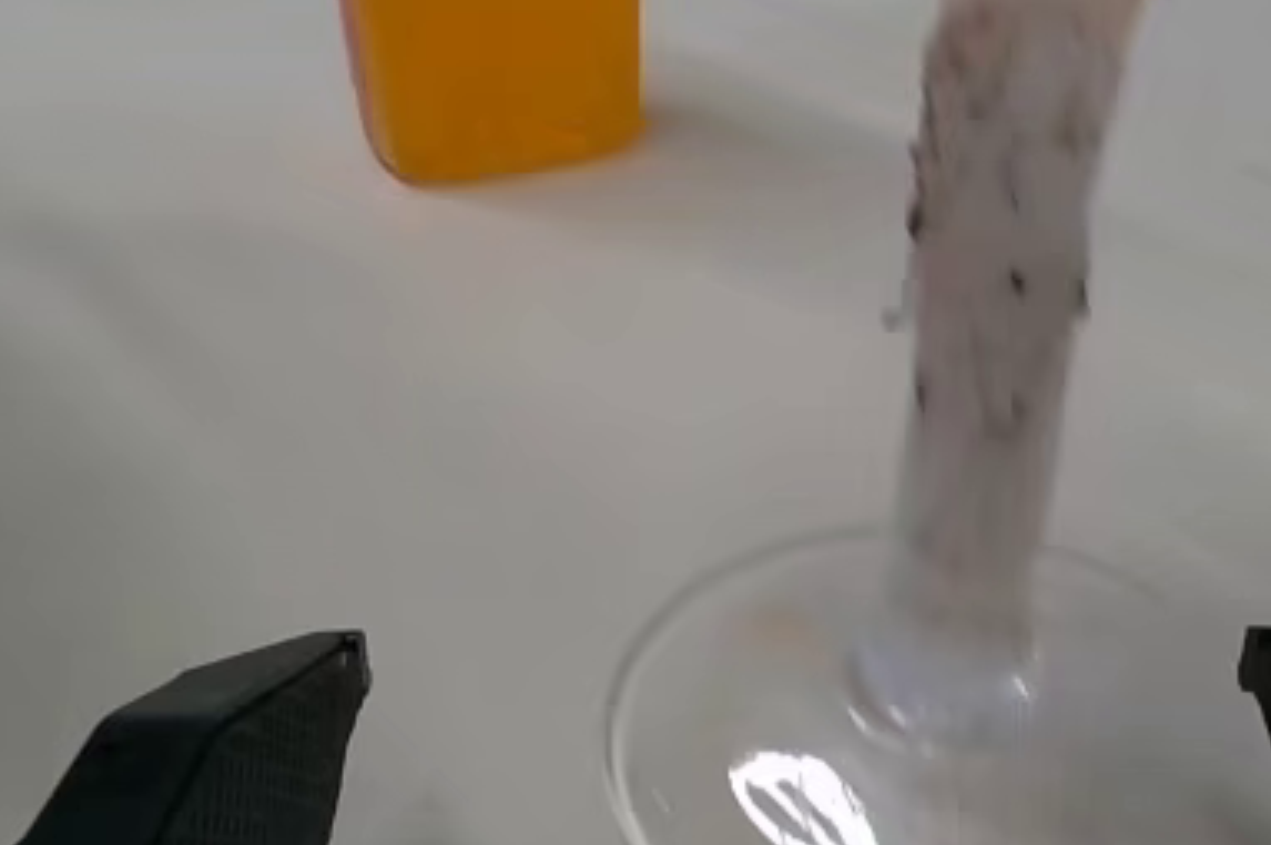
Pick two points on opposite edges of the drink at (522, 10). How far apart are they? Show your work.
Physical span ~ 5.9 cm
Opposite edges: (349, 20), (638, 4)
Apparent span = sqrt((638 - 349)**2 + (20 - 4)**2) = 289 px
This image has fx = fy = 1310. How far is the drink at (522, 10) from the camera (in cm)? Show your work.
Depth = focal length * physical span / apparent span = 1310 * 5.9 / 289 = 26.7 cm
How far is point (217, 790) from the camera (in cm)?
7.3
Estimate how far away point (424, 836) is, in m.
0.13
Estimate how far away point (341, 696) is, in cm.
9.6
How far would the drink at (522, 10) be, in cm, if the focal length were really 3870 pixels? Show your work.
Depth = focal length * physical span / apparent span = 3870 * 5.9 / 289 = 79.0 cm
